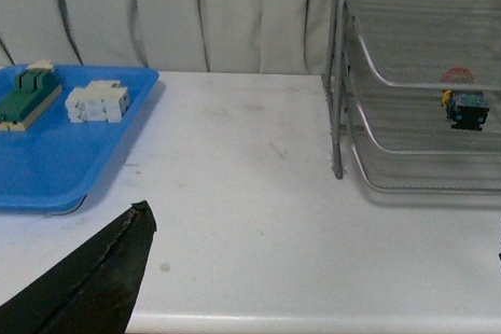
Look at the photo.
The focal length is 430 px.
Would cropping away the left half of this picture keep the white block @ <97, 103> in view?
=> no
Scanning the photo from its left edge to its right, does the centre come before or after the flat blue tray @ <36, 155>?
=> after
